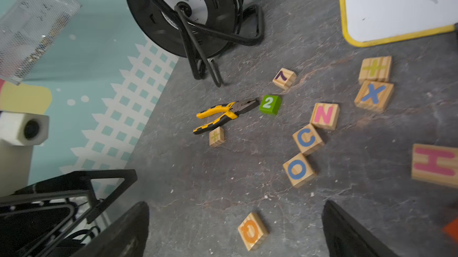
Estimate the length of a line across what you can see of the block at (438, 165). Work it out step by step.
Actual size ≈ 3.1 cm
Edge pixels: (436, 183), (441, 146)
Apparent size = √((441 - 436)² + (183 - 146)²) = 37 px
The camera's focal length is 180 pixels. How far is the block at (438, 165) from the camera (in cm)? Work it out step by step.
Depth = focal length · actual size / apparent size = 180 · 3.1 / 37 = 15.1 cm
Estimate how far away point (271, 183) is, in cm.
26.1
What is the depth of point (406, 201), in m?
0.167
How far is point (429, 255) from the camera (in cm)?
14.6
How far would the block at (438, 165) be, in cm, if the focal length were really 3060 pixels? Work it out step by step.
Depth = focal length · actual size / apparent size = 3060 · 3.1 / 37 = 256.4 cm
